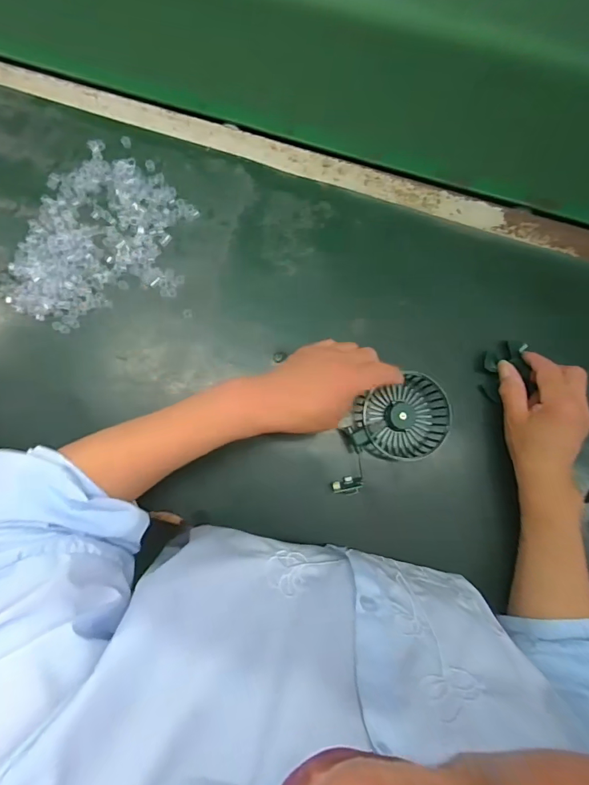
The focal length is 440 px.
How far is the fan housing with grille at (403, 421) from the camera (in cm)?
46.2
